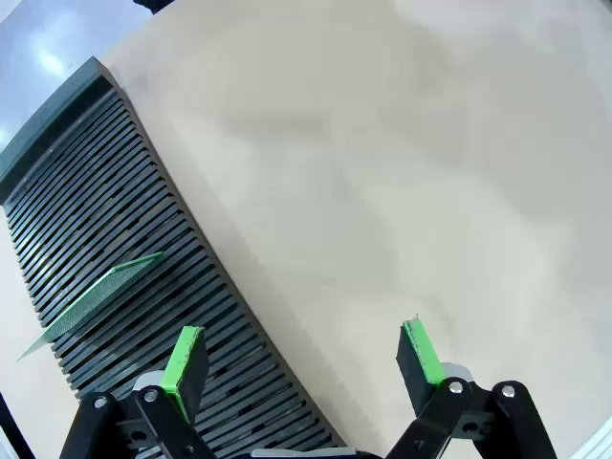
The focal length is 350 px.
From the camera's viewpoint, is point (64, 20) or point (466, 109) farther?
point (64, 20)

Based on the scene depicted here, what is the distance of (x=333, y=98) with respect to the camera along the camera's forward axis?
26.3 centimetres

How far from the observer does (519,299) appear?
0.229 metres

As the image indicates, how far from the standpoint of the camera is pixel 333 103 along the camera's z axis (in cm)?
26.2

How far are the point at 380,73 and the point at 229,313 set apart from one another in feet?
0.726

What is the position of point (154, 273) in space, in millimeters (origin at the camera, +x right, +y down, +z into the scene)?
(-111, 28, 237)

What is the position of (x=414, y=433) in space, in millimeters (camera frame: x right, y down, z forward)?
(29, 52, 78)

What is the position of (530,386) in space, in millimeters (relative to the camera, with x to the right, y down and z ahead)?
(180, 122, 218)

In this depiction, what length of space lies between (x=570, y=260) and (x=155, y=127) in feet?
1.220

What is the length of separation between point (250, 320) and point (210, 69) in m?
0.217

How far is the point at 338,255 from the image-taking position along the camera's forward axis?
0.247m

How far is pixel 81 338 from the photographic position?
0.237m

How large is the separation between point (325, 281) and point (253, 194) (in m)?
0.084

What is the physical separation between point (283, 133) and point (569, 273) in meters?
0.261

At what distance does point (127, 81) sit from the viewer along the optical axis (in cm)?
28.7

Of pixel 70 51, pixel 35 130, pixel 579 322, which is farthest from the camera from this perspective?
pixel 70 51

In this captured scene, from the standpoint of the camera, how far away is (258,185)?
0.851 ft

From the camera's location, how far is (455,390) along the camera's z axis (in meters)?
0.090

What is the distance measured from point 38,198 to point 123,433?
0.897 feet

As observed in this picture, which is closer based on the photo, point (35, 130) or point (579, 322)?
point (579, 322)

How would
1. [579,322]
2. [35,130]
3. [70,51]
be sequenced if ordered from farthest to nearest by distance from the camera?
[70,51], [35,130], [579,322]

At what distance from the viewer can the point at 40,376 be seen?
0.247m
